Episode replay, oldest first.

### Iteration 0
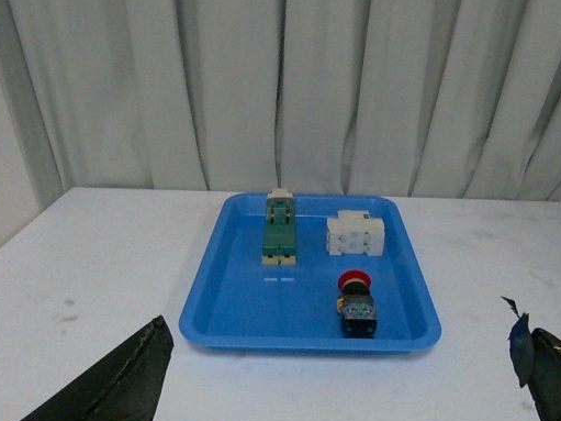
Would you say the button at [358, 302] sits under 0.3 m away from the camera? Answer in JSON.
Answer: {"answer": false}
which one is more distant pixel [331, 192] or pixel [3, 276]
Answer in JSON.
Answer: {"answer": "pixel [331, 192]"}
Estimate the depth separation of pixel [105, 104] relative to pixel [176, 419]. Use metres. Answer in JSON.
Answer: {"answer_m": 0.327}

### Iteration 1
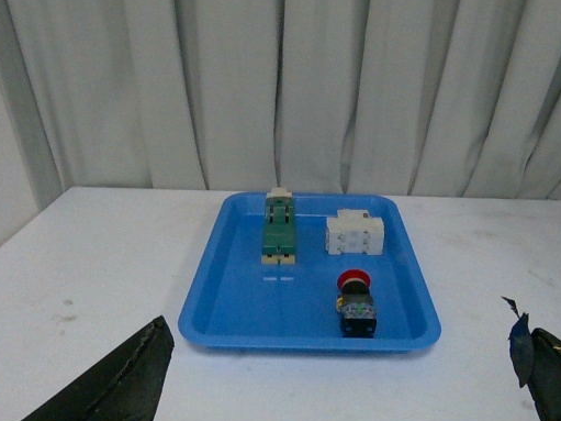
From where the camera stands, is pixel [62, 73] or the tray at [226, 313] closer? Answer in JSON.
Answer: {"answer": "tray at [226, 313]"}
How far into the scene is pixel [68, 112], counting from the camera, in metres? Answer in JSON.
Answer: {"answer_m": 0.708}
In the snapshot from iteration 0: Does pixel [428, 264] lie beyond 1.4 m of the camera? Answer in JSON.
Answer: {"answer": false}

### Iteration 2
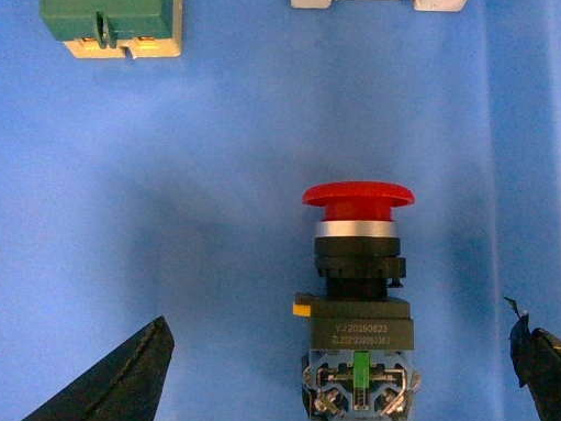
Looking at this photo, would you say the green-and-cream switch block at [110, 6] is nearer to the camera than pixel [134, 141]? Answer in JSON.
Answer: {"answer": true}
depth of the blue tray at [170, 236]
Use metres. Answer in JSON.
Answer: {"answer_m": 0.172}
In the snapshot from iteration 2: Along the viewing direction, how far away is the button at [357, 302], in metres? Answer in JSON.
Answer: {"answer_m": 0.132}

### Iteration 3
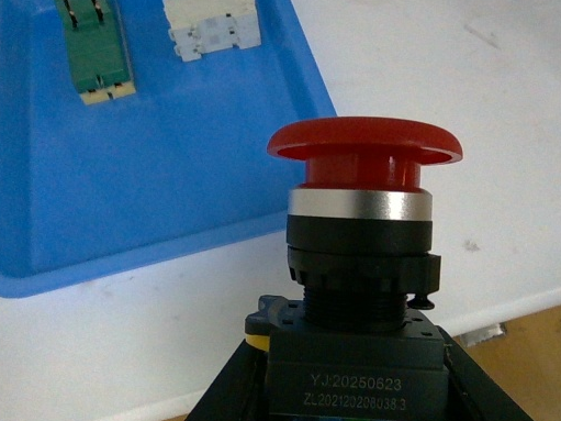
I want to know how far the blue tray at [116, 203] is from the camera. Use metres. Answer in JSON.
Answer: {"answer_m": 0.339}
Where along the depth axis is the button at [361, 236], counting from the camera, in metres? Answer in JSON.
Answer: {"answer_m": 0.075}
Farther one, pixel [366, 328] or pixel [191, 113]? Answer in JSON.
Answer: {"answer": "pixel [191, 113]"}
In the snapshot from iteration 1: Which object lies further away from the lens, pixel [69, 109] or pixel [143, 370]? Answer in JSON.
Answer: {"answer": "pixel [69, 109]"}
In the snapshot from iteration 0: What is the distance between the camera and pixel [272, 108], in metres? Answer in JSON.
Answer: {"answer_m": 0.674}
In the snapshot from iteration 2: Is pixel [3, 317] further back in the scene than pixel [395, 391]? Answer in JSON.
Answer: {"answer": true}
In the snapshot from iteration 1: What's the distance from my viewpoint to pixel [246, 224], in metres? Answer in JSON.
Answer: {"answer_m": 0.670}
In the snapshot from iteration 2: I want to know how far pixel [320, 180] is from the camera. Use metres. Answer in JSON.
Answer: {"answer_m": 0.173}
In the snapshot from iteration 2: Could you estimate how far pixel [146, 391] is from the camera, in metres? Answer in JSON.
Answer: {"answer_m": 0.088}
